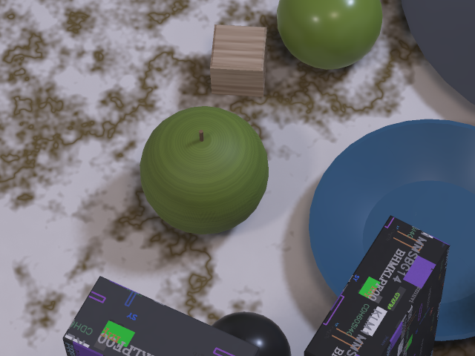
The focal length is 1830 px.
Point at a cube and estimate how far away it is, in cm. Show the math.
Location: (238, 60)
Edge pixels: (236, 95), (240, 26)
Apparent size = √((240 − 236)² + (95 − 26)²) = 69 px
Real size ≈ 4.7 cm
Depth = focal length × real size ÷ apparent size = 1830 × 4.7 ÷ 69 = 124.7 cm
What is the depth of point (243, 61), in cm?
120.0
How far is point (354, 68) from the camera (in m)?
1.24
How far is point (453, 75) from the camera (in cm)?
121.1
